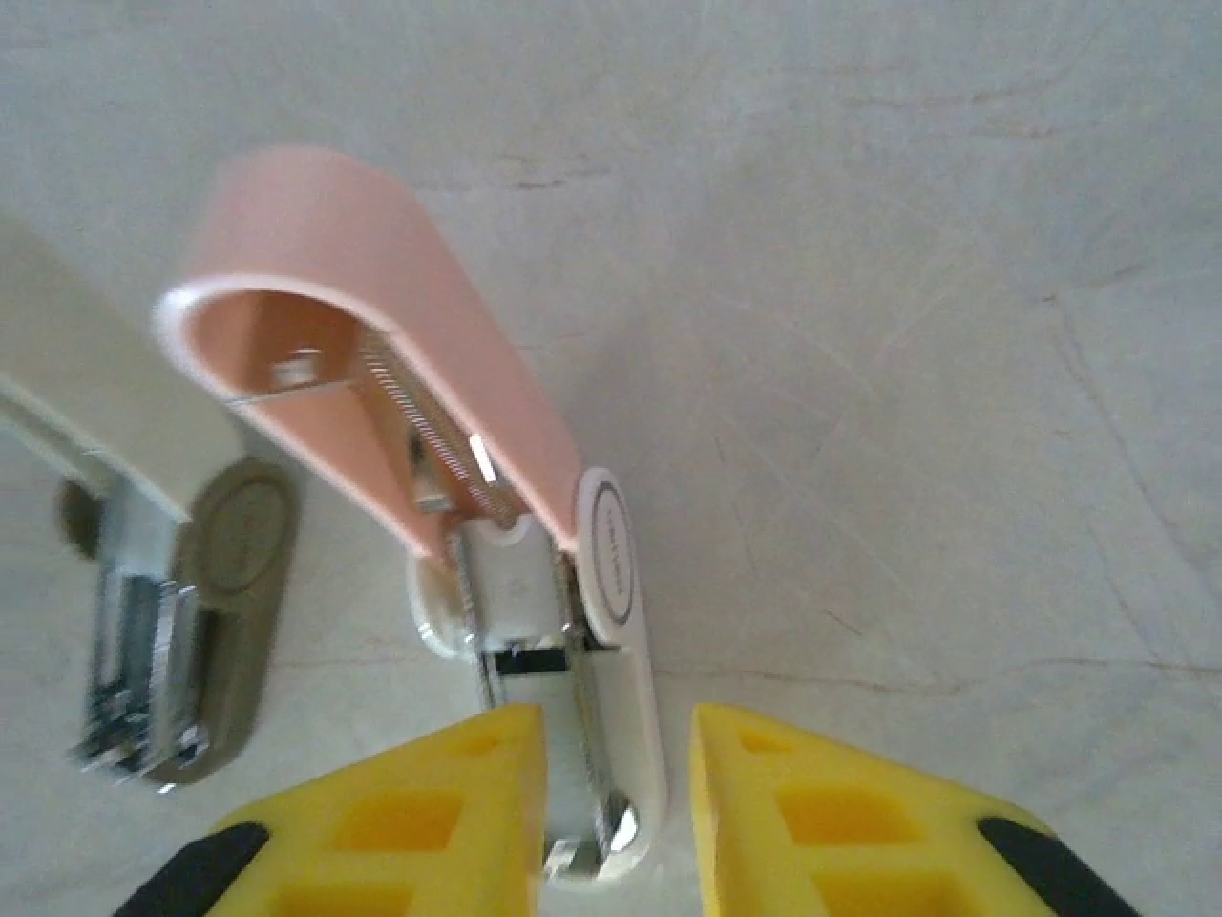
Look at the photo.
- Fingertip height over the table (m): 0.031
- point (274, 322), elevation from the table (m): 0.064
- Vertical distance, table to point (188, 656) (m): 0.015
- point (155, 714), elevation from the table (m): 0.018
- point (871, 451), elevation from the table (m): 0.000
